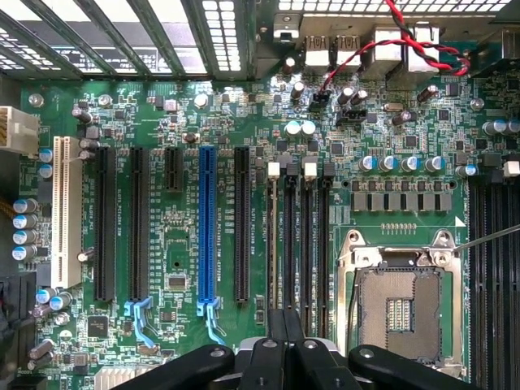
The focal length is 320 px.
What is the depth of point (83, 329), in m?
0.192
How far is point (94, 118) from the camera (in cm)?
19.4
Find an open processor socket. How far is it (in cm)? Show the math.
Pixel: (400, 305)
Edges: (337, 303), (461, 303)
Size in pixels = 461 - 337 = 124 px
True size ≈ 7.7 cm
Depth = focal length · true size / size in pixels = 320 · 7.7 / 124 = 19.9 cm
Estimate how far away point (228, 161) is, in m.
0.196
